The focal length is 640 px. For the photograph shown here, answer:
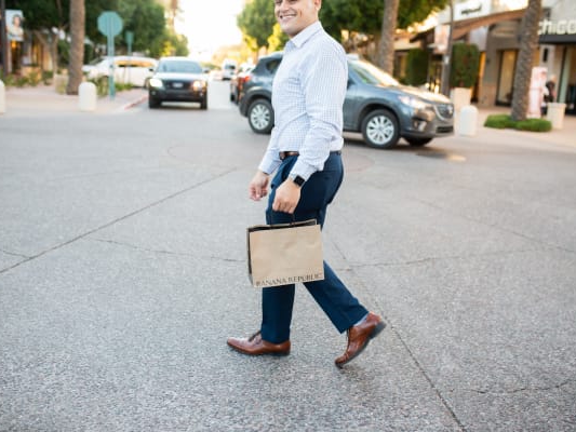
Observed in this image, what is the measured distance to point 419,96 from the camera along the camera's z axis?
42.1 ft

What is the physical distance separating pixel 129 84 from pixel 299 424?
101 feet

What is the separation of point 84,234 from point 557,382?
13.4ft

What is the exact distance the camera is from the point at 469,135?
56.6 feet

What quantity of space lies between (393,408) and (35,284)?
2699 mm

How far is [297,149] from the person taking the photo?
118 inches

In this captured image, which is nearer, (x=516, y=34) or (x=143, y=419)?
(x=143, y=419)

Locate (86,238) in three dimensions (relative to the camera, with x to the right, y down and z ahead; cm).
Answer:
(-177, 19, 565)

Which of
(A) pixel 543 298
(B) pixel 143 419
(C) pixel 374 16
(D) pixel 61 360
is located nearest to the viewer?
(B) pixel 143 419

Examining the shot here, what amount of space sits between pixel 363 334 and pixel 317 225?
0.69m

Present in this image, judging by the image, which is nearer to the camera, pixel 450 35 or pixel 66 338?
pixel 66 338

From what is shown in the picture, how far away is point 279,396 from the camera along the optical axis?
10.1 ft

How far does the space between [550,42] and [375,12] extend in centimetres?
1282

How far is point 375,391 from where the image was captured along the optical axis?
125 inches

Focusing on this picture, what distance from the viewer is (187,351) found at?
355cm

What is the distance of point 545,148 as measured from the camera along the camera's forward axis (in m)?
15.1

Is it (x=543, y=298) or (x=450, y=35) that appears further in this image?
(x=450, y=35)

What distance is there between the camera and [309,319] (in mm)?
4097

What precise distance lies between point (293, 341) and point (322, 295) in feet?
1.96

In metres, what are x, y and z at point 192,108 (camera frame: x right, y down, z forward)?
(-3.30, -3.74, 22.29)

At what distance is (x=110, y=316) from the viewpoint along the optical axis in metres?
3.97

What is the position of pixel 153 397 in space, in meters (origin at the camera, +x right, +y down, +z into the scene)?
(-0.63, 0.85, 3.01)

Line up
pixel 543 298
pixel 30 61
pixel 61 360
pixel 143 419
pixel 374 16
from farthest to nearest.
pixel 30 61, pixel 374 16, pixel 543 298, pixel 61 360, pixel 143 419
